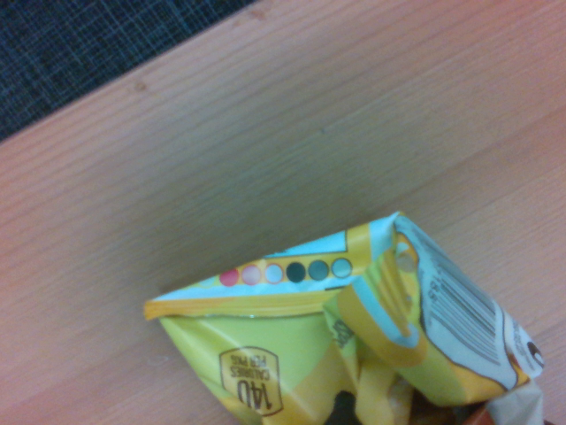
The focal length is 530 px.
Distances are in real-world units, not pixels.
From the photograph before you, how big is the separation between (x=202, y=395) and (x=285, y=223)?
2.13 inches

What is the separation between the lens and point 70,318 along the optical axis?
150mm

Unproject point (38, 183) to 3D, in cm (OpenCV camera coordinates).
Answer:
(-6.6, -0.6, 14.5)

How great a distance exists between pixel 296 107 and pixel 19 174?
7.6 cm

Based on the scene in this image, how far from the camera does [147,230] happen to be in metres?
0.15

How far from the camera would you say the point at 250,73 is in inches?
5.73

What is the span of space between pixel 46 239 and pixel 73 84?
0.49 metres

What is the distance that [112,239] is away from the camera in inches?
5.82

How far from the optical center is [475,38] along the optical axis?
149 mm

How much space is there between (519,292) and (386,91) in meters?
0.07

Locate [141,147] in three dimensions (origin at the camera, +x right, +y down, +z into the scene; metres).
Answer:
(-0.039, -0.016, 0.146)

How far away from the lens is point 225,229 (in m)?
0.15

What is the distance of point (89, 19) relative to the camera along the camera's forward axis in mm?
581

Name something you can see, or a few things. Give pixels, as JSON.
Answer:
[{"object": "crumpled bag", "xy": [335, 354]}]

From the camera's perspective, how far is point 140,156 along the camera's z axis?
14.6cm
